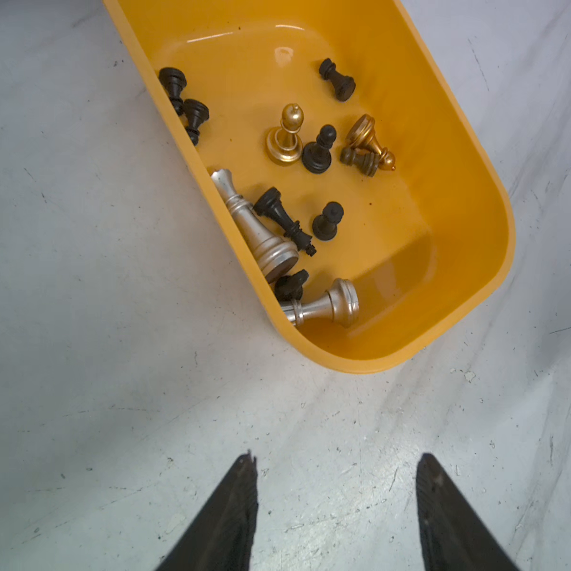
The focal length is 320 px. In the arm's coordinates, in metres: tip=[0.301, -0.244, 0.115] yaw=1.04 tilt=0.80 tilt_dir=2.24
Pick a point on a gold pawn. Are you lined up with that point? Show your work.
Gold pawn: pixel (283, 141)
Spot straight below the gripper: (265, 424)
Gap right in the picture ≈ -0.001 m
Gap up in the picture ≈ 0.161 m
Picture right, in the arm's axes = (cos(yaw), sin(yaw)) = (cos(1.04), sin(1.04)) = (0.506, 0.862)
Picture up, in the arm's axes = (-sin(yaw), cos(yaw)) = (-0.862, 0.506)
Move = gap right × picture right + gap up × picture up = -0.001 × (0.506, 0.862) + 0.161 × (-0.862, 0.506) = (-0.139, 0.081) m
Goal = tip + move = (0.301, -0.244) + (-0.139, 0.081) = (0.162, -0.163) m
Length of the move = √((-0.139)² + 0.081²) = 0.161 m
Lined up (within 0.02 m)? 0.161 ≥ 0.02, so no
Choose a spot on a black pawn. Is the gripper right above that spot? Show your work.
Black pawn: pixel (315, 155)
Spot straight below the gripper: (265, 424)
Gap right in the picture ≈ 0.022 m
Gap up in the picture ≈ 0.158 m
Picture right, in the arm's axes = (cos(yaw), sin(yaw)) = (cos(1.04), sin(1.04)) = (0.506, 0.862)
Picture up, in the arm's axes = (-sin(yaw), cos(yaw)) = (-0.862, 0.506)
Move = gap right × picture right + gap up × picture up = 0.022 × (0.506, 0.862) + 0.158 × (-0.862, 0.506) = (-0.125, 0.099) m
Goal = tip + move = (0.301, -0.244) + (-0.125, 0.099) = (0.176, -0.145) m
Length of the move = √((-0.125)² + 0.099²) = 0.159 m
Lined up (within 0.02 m)? 0.159 ≥ 0.02, so no
